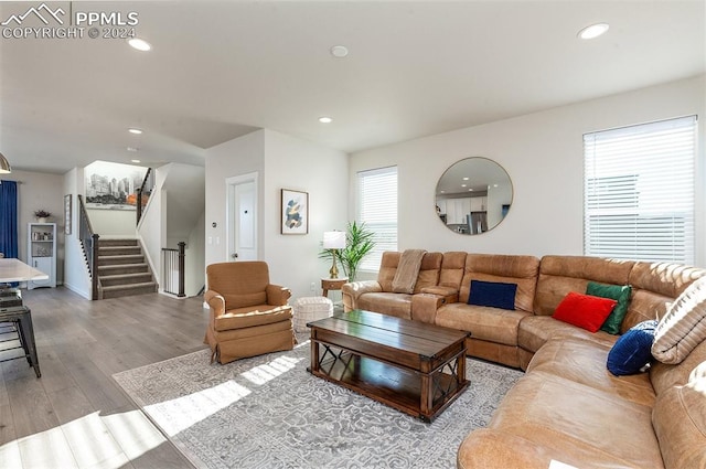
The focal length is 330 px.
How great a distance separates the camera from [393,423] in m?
2.17

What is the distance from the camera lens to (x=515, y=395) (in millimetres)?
1630

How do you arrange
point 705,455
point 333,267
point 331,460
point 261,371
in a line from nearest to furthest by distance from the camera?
point 705,455 → point 331,460 → point 261,371 → point 333,267

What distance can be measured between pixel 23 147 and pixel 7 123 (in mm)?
1712

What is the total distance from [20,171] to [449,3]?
10027mm

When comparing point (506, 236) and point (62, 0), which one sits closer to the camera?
point (62, 0)

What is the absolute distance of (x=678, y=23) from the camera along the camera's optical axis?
229 centimetres

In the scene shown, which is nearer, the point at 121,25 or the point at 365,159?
the point at 121,25

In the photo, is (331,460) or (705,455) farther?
(331,460)

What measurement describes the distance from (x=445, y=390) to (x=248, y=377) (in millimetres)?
1659

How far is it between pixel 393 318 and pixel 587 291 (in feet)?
6.07

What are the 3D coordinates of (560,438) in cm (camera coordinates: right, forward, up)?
(80, 125, -78)

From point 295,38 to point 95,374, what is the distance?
3.31 metres

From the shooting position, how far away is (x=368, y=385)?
2594 millimetres

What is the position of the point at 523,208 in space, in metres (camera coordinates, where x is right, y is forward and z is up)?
(2.12, 4.06, 0.33)

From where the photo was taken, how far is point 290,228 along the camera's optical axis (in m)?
4.85

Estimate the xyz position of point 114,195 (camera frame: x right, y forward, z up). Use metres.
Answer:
(-6.41, 8.75, 1.04)

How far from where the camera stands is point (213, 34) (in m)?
2.39

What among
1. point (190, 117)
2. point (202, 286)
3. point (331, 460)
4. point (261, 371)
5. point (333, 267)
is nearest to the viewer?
point (331, 460)

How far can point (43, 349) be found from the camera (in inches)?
138

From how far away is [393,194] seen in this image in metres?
5.38

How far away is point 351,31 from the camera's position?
7.72 ft

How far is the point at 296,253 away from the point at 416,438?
336 centimetres
